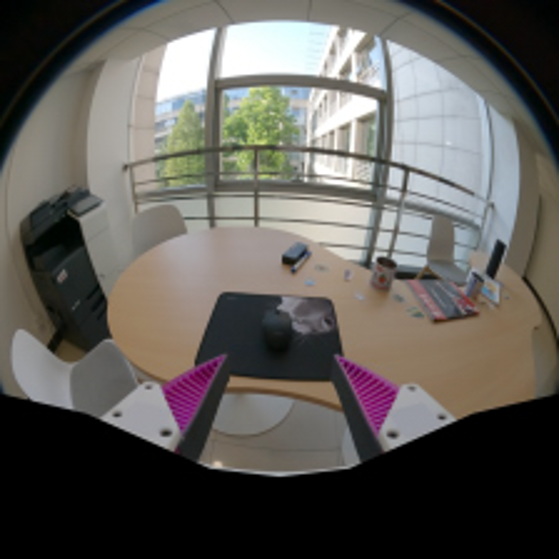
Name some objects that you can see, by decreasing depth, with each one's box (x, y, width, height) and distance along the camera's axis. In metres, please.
white chair: [417, 215, 50, 69], 1.401 m
white chair: [132, 205, 55, 52], 1.143 m
white cabinet: [70, 202, 50, 95], 1.076 m
mug: [369, 257, 28, 32], 0.579 m
magazine: [407, 280, 72, 42], 0.571 m
black mouse pad: [195, 292, 147, 87], 0.470 m
black computer mouse: [262, 309, 30, 43], 0.425 m

